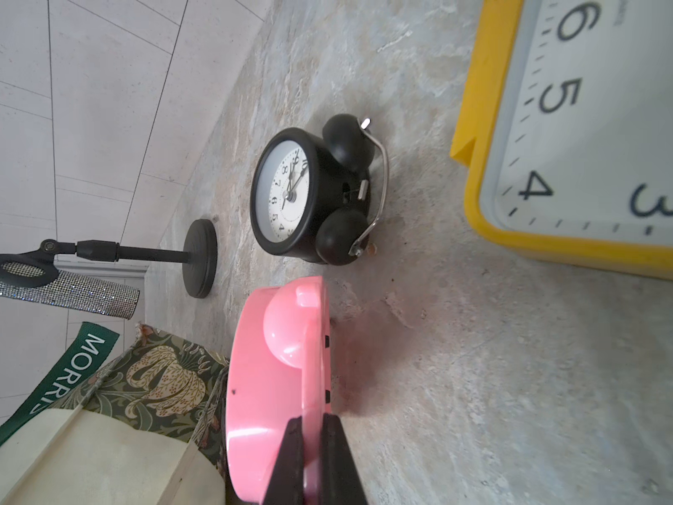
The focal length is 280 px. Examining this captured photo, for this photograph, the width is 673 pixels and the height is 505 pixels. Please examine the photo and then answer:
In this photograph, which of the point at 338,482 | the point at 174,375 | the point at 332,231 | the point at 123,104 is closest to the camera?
the point at 338,482

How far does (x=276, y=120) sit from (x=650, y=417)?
32.7 centimetres

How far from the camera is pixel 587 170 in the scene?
9.1 cm

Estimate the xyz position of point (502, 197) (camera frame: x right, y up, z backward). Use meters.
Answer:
(0.059, 0.018, -0.106)

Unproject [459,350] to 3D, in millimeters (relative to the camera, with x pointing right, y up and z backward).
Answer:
(63, -48, -149)

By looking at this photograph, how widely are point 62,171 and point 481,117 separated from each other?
2.134ft

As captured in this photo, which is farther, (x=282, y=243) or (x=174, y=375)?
(x=174, y=375)

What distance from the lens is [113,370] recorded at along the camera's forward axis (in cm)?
25.6

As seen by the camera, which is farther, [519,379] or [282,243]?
[282,243]

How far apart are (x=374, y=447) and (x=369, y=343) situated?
0.061 meters

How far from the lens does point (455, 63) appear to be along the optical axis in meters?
0.165

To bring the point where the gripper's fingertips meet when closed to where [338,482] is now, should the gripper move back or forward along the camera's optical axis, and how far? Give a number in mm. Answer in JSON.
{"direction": "back", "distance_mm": 30}

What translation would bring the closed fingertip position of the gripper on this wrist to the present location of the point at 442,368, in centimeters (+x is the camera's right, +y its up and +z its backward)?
(6.2, -0.5, -6.1)

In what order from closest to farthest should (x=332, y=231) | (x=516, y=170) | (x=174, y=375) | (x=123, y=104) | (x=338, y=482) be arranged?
(x=338, y=482) < (x=516, y=170) < (x=332, y=231) < (x=174, y=375) < (x=123, y=104)

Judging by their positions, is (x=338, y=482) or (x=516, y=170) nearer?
(x=338, y=482)

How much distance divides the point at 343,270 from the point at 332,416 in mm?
131

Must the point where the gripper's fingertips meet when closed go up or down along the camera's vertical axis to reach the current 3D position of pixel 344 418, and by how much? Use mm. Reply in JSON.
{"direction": "down", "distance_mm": 58}

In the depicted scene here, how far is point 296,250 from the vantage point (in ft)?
0.619

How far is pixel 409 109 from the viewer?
0.185 metres

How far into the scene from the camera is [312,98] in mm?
264

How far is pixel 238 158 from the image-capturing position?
0.377 m

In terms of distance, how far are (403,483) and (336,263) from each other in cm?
12.8

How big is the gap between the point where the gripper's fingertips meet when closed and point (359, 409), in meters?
0.112

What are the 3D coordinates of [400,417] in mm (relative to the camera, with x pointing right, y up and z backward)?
(38, -93, -170)

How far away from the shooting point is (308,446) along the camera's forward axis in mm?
78

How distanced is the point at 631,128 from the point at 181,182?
0.629 metres

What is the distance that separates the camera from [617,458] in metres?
0.107
